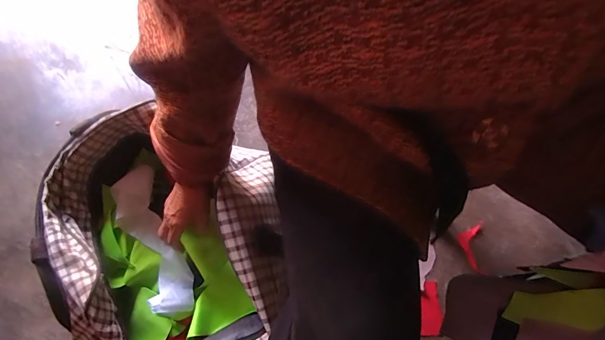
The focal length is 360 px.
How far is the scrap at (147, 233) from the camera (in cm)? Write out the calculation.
Opposite edges: (127, 173), (182, 318)
True span ≈ 26.8 cm
Apparent span = √((182 − 127)² + (318 − 173)²) = 155 px
Distance = focal length × true span / apparent span = 360 × 26.8 / 155 = 62.2 cm
